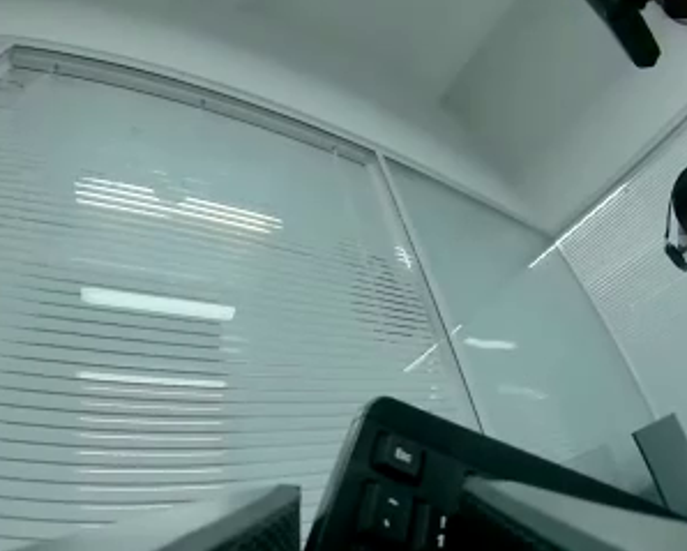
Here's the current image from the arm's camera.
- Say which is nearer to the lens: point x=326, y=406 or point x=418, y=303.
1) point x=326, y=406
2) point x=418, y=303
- 1
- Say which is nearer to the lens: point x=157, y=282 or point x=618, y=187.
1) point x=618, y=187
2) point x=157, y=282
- 2
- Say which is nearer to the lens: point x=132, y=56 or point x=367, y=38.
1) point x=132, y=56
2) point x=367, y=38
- 1
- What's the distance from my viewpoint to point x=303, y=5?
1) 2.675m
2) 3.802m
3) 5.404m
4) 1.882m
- 4
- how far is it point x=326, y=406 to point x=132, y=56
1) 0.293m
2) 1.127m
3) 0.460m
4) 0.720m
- 2
